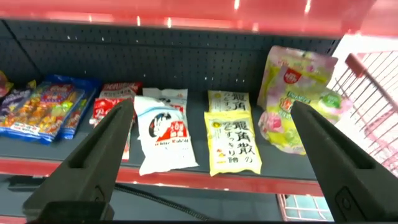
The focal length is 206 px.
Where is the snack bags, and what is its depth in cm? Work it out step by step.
Position in the image: (233, 140)
Edge pixels: (208, 145), (254, 140)
Size in the image = √((254 - 208)² + (145 - 140)²) = 46 px
Actual size ≈ 12.3 cm
Depth = focal length · actual size / size in the image = 206 · 12.3 / 46 = 55.1 cm
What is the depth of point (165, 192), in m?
0.824
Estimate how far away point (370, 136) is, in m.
0.451
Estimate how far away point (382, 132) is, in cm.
42.2
